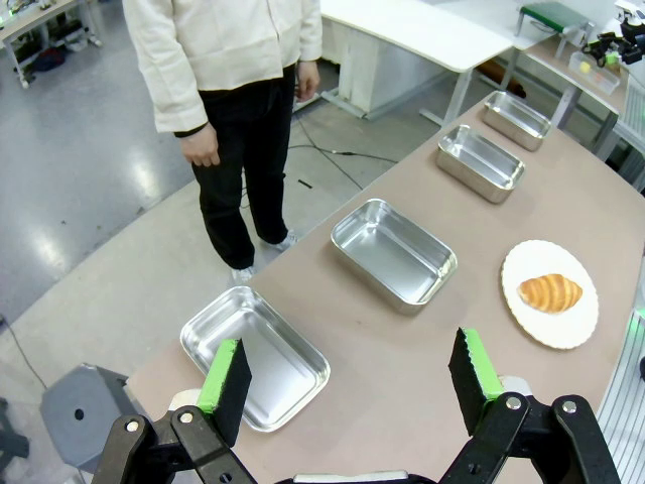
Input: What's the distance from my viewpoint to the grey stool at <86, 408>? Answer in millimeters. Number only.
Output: 795
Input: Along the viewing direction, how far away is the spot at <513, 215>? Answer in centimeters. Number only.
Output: 68.4
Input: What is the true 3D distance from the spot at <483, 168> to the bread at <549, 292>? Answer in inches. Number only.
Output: 12.9
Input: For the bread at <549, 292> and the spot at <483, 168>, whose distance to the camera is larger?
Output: spot at <483, 168>
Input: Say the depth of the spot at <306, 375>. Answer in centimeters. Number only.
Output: 48.4
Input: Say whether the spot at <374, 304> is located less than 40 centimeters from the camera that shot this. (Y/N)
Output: N
